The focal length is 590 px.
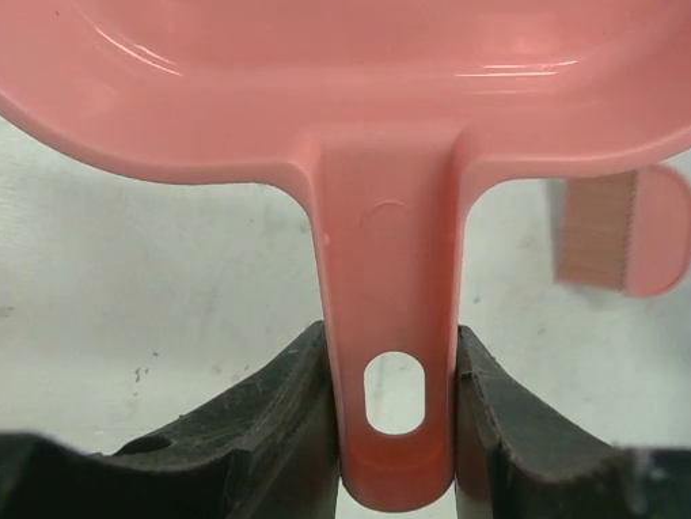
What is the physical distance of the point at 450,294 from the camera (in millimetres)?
110

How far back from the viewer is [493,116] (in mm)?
105

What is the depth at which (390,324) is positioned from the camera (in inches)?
4.45

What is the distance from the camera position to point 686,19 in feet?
0.332

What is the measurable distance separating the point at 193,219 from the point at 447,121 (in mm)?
328

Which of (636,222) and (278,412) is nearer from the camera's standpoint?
(278,412)

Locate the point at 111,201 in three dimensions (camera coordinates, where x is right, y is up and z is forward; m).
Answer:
(-0.147, 0.036, 0.393)

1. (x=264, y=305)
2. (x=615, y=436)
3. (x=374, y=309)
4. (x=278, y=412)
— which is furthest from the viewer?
(x=615, y=436)

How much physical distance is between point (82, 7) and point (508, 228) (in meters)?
0.443

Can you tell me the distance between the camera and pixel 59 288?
0.378m

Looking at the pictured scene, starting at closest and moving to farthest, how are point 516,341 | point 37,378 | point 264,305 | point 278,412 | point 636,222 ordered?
1. point 278,412
2. point 37,378
3. point 264,305
4. point 636,222
5. point 516,341

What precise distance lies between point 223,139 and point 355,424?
0.061 meters

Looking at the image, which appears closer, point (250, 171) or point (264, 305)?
point (250, 171)

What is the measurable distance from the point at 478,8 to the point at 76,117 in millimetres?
74

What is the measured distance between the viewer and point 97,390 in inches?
14.99

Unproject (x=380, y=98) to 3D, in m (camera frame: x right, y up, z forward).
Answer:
(0.007, 0.031, 0.113)

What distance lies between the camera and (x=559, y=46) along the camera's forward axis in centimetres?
11.2

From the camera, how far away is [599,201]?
48.5 centimetres

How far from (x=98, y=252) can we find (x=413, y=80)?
1.047ft

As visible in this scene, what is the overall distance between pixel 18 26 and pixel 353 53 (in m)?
0.057

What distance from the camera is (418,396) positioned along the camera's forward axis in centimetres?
46.5

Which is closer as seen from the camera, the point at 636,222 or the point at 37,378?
the point at 37,378

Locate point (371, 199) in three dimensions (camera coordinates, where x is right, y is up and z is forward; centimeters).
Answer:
(0.5, 1.1, 10.5)
